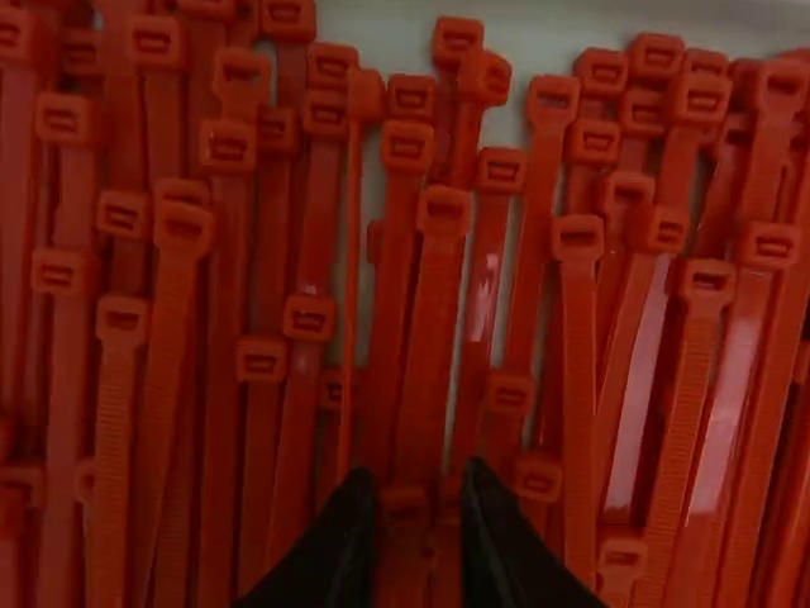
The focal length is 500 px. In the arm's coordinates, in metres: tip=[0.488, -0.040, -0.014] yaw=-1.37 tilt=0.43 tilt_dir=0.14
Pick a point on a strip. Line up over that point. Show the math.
Strip: at (68, 123)
Where the gripper would land: (418, 487)
Gap right in the image ≈ -0.060 m
Gap up in the image ≈ 0.067 m
Image right, in the arm's axes = (cos(yaw), sin(yaw)) = (cos(-1.37), sin(-1.37)) = (0.199, -0.980)
Image up, in the arm's axes = (-sin(yaw), cos(yaw)) = (0.980, 0.199)
Move = gap right · image right + gap up · image up = -0.060 · (0.199, -0.980) + 0.067 · (0.980, 0.199) = (0.054, 0.072) m
New position = tip + move = (0.488, -0.040) + (0.054, 0.072) = (0.542, 0.032) m
Distance to move = √(0.054² + 0.072²) = 0.090 m
Already lined up (within 0.02 m)? 0.090 ≥ 0.02, so no
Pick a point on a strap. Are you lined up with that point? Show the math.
Strap: at (406, 148)
Where the gripper would land: (418, 487)
Gap right in the image ≈ -0.001 m
Gap up in the image ≈ 0.065 m
Image right, in the arm's axes = (cos(yaw), sin(yaw)) = (cos(-1.37), sin(-1.37)) = (0.199, -0.980)
Image up, in the arm's axes = (-sin(yaw), cos(yaw)) = (0.980, 0.199)
Move = gap right · image right + gap up · image up = -0.001 · (0.199, -0.980) + 0.065 · (0.980, 0.199) = (0.064, 0.014) m
New position = tip + move = (0.488, -0.040) + (0.064, 0.014) = (0.552, -0.026) m
Distance to move = √(0.064² + 0.014²) = 0.066 m
Lined up (within 0.02 m)? 0.066 ≥ 0.02, so no
